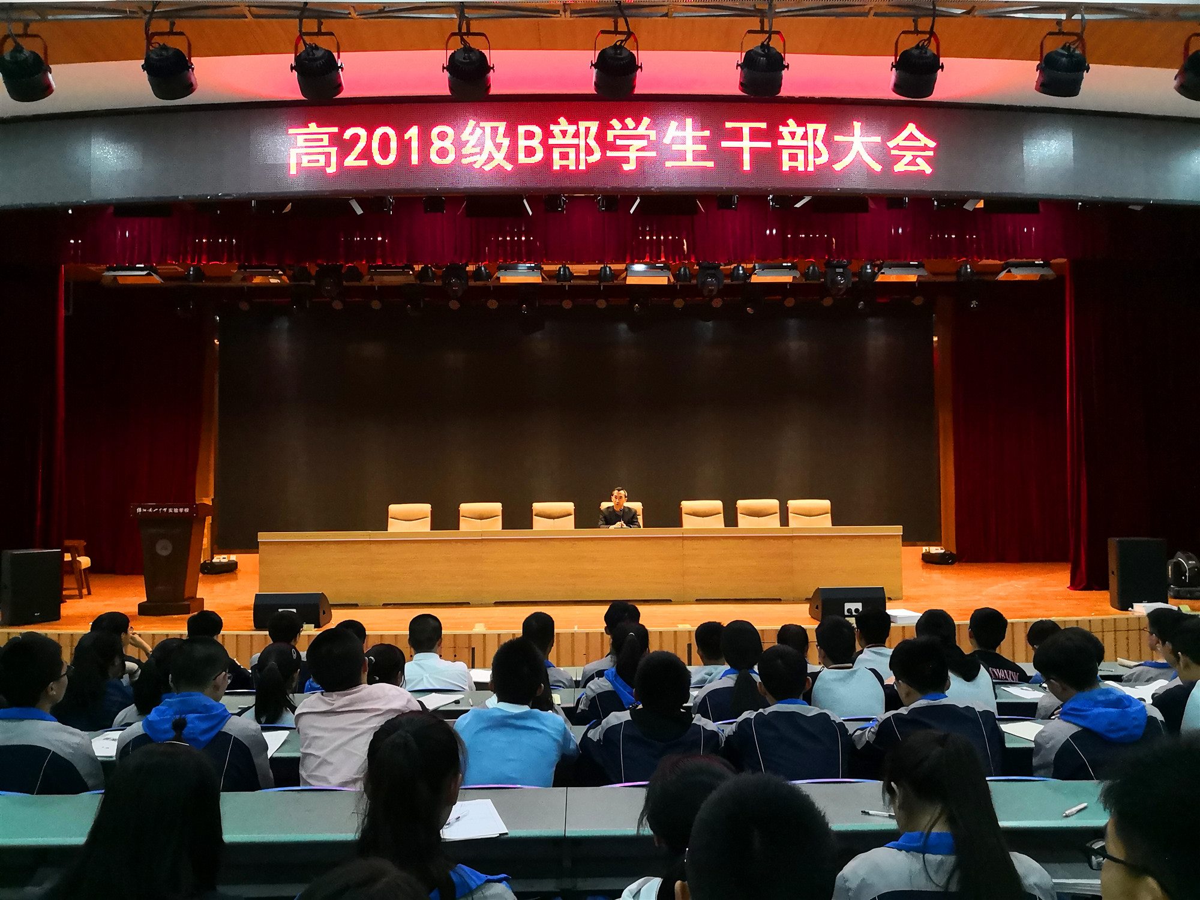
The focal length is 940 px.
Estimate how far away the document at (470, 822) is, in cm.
243.7
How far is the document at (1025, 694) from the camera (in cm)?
459.5
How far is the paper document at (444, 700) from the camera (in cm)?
435.8
